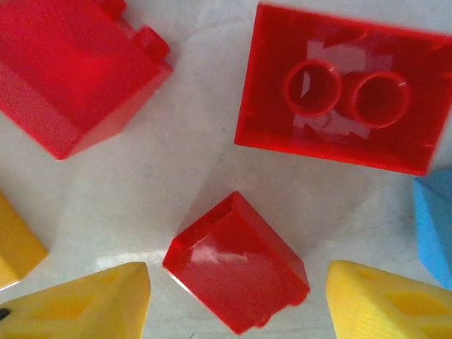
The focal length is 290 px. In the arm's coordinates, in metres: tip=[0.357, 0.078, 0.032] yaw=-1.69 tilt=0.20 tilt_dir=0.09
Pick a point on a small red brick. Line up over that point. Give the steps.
Small red brick: at (236, 266)
Going straight down, the gripper lands at: (236, 276)
Gap right in the picture ≈ 0.000 m
Gap up in the picture ≈ 0.004 m
Picture right, in the arm's axes = (cos(yaw), sin(yaw)) = (cos(-1.69), sin(-1.69)) = (-0.119, -0.993)
Picture up, in the arm's axes = (-sin(yaw), cos(yaw)) = (0.993, -0.119)
Move = gap right × picture right + gap up × picture up = 0.000 × (-0.119, -0.993) + 0.004 × (0.993, -0.119) = (0.004, 0.000) m
New position = tip + move = (0.357, 0.078) + (0.004, 0.000) = (0.361, 0.078) m
Distance to move = √(0.004² + 0.000²) = 0.004 m
Lined up to begin with (within 0.02 m)? 0.004 < 0.02, so yes
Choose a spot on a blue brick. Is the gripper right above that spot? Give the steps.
Blue brick: at (444, 232)
Going straight down, the gripper lands at: (236, 276)
Gap right in the picture ≈ 0.056 m
Gap up in the picture ≈ 0.020 m
Picture right, in the arm's axes = (cos(yaw), sin(yaw)) = (cos(-1.69), sin(-1.69)) = (-0.119, -0.993)
Picture up, in the arm's axes = (-sin(yaw), cos(yaw)) = (0.993, -0.119)
Move = gap right × picture right + gap up × picture up = 0.056 × (-0.119, -0.993) + 0.020 × (0.993, -0.119) = (0.013, -0.058) m
New position = tip + move = (0.357, 0.078) + (0.013, -0.058) = (0.370, 0.020) m
Distance to move = √(0.013² + (-0.058)²) = 0.059 m
Lined up (within 0.02 m)? 0.059 ≥ 0.02, so no
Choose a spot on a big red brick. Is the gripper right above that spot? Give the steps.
Big red brick: at (72, 62)
Going straight down, the gripper lands at: (236, 276)
Gap right in the picture ≈ -0.037 m
Gap up in the picture ≈ 0.064 m
Picture right, in the arm's axes = (cos(yaw), sin(yaw)) = (cos(-1.69), sin(-1.69)) = (-0.119, -0.993)
Picture up, in the arm's axes = (-sin(yaw), cos(yaw)) = (0.993, -0.119)
Move = gap right × picture right + gap up × picture up = -0.037 × (-0.119, -0.993) + 0.064 × (0.993, -0.119) = (0.068, 0.029) m
New position = tip + move = (0.357, 0.078) + (0.068, 0.029) = (0.425, 0.107) m
Distance to move = √(0.068² + 0.029²) = 0.074 m
Lined up (within 0.02 m)? 0.074 ≥ 0.02, so no
